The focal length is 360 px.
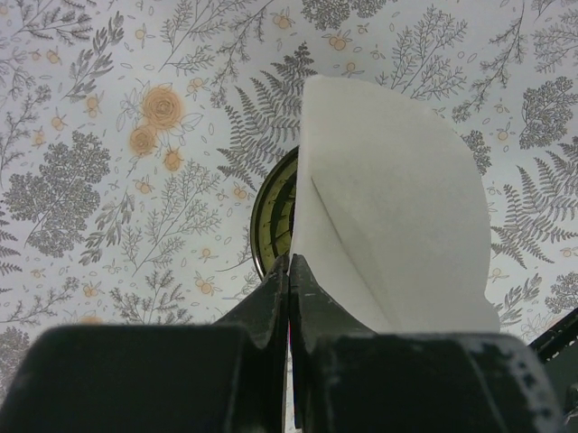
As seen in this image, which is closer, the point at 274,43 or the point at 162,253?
the point at 274,43

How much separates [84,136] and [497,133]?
1.429 feet

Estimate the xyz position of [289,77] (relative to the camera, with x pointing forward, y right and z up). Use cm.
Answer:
(35.9, -0.5, 14.3)

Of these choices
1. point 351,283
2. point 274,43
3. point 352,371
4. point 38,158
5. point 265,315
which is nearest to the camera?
point 352,371

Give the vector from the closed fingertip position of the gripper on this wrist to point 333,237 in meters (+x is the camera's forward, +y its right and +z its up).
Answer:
(0.004, 0.019, 0.011)

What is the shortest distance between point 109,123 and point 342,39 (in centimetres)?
26.1

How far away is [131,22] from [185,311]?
0.32 meters

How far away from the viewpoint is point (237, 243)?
0.39 meters

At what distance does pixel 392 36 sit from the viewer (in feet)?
1.14

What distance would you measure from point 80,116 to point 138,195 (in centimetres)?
10.4

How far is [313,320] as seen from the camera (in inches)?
3.17

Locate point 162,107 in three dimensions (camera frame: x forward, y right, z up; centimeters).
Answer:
(37.3, -14.0, 11.6)

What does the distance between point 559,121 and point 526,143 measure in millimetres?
37

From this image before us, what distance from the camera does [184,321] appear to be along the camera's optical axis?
1.353ft

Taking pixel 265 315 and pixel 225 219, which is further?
pixel 225 219

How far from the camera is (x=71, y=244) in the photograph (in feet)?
1.33

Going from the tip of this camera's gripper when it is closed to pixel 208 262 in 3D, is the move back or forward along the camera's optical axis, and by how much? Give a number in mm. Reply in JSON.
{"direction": "forward", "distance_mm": 249}

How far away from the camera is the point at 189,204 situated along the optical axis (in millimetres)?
389

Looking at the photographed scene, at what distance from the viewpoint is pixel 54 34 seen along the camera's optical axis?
0.37 m

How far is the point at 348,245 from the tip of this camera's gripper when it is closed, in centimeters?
2.7

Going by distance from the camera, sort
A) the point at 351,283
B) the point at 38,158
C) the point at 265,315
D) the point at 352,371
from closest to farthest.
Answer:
the point at 352,371, the point at 265,315, the point at 351,283, the point at 38,158

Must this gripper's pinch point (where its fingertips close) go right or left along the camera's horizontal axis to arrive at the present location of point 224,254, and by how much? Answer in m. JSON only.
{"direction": "left", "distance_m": 0.076}

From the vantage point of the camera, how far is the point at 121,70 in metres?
0.37

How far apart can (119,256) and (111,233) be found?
2.8 cm

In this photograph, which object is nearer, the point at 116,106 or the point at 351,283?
the point at 351,283

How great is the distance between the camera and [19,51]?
37.4 cm

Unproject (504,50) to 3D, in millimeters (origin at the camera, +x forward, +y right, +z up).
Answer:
(340, 204, 163)
